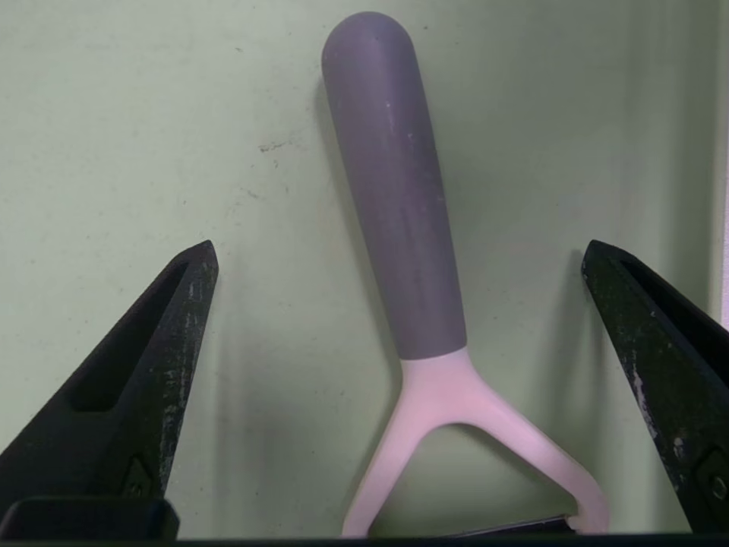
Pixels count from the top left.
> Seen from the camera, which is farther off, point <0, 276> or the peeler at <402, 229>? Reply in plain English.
Out of point <0, 276> and the peeler at <402, 229>, the one further from the camera is point <0, 276>.
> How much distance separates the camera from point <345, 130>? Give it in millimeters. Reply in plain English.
In this image, the depth of point <345, 130> is roughly 114 millimeters.
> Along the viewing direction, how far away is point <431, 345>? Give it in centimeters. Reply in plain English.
The depth of point <431, 345> is 11.3 centimeters.
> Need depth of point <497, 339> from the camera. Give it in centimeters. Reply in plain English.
In this image, the depth of point <497, 339> is roughly 12.7 centimeters.
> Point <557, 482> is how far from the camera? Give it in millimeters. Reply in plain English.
The depth of point <557, 482> is 118 millimeters.
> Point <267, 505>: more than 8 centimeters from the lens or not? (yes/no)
yes
